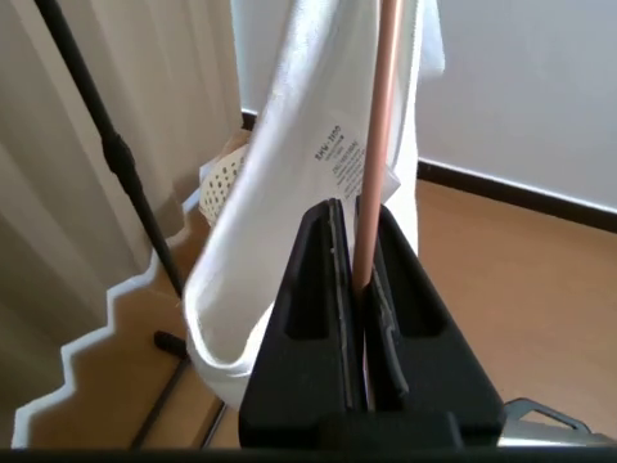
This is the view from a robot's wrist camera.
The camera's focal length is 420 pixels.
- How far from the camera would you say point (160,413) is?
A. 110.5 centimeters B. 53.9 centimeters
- A
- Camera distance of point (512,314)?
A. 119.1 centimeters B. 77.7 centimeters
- A
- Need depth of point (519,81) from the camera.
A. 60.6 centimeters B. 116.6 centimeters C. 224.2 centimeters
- B
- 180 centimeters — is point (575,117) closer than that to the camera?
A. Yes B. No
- A
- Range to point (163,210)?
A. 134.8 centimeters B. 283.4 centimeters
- A
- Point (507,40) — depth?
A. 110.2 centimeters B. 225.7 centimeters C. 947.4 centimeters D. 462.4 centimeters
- A
